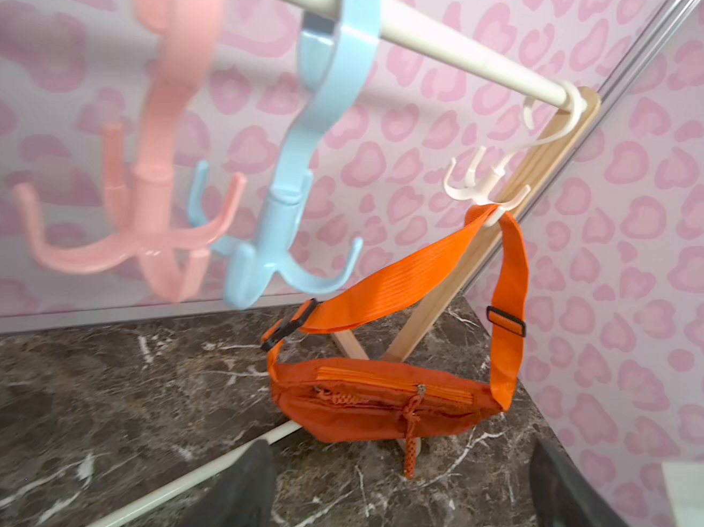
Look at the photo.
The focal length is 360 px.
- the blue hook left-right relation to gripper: Left.
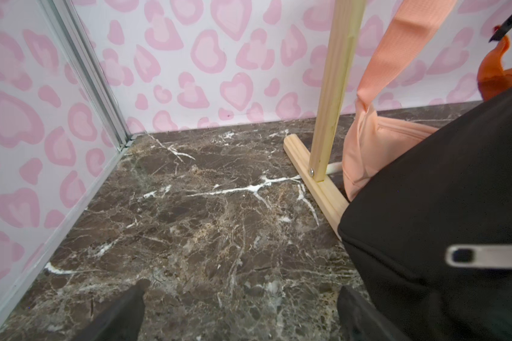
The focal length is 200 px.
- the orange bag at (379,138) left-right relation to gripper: Right.
